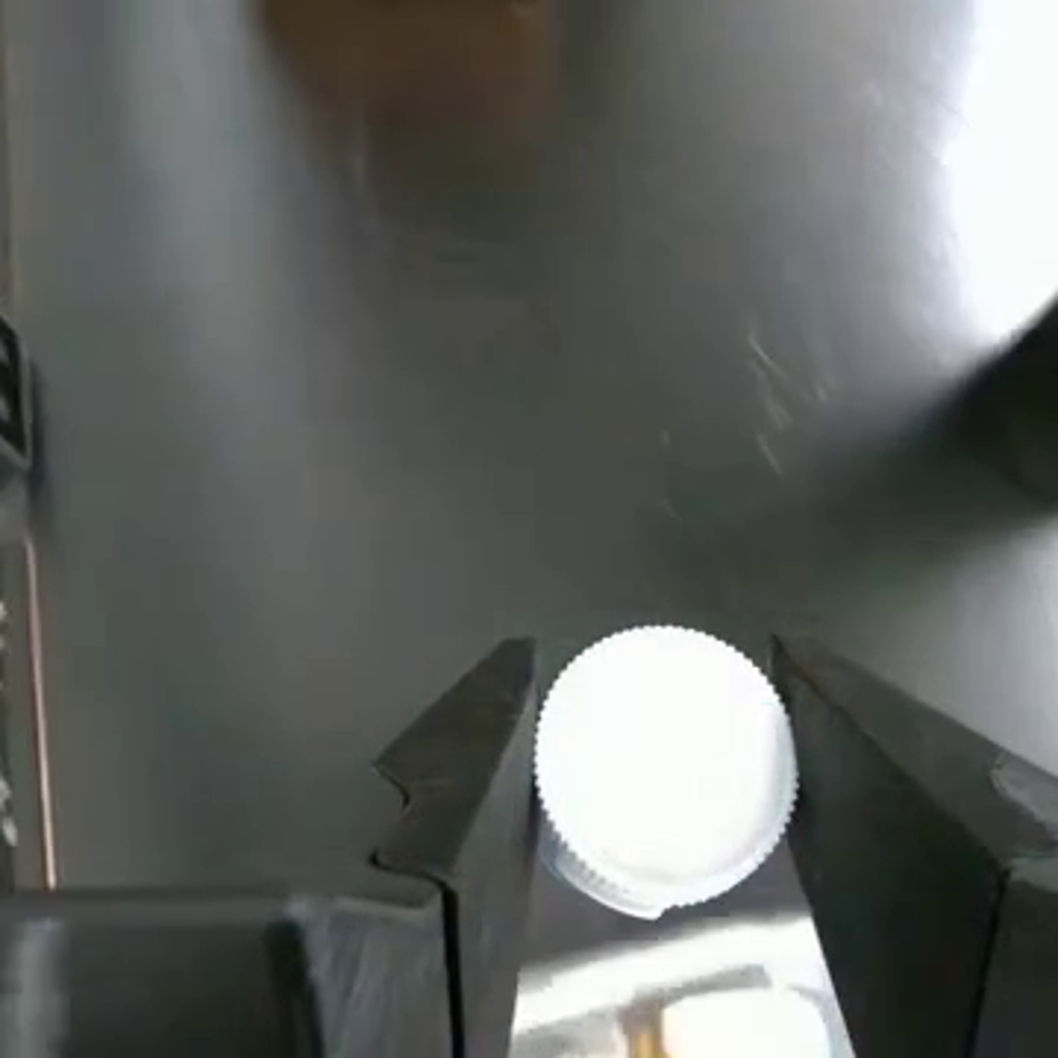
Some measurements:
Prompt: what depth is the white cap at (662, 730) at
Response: It's about 8.8 cm away.

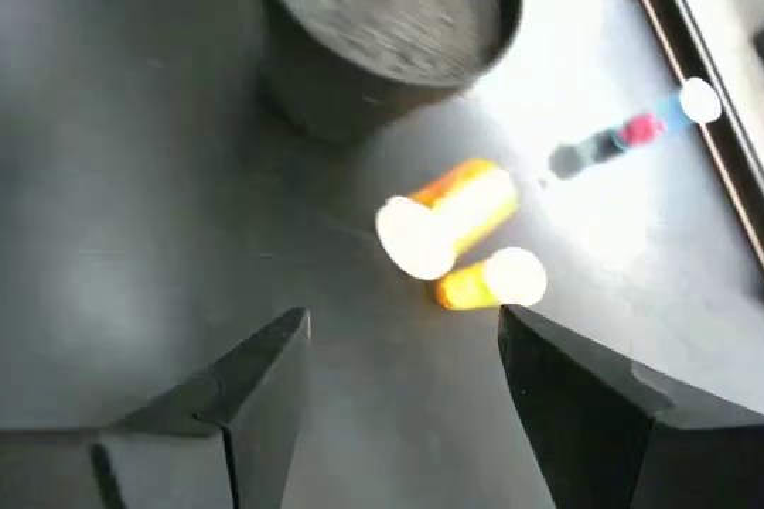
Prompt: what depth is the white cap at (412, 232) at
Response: It's about 26.1 cm away.

